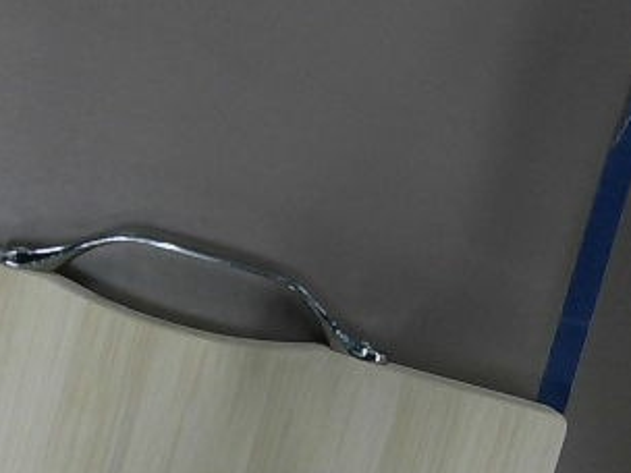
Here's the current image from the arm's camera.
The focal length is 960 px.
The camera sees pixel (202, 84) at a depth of 29 centimetres.
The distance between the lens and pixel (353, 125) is 29 centimetres.
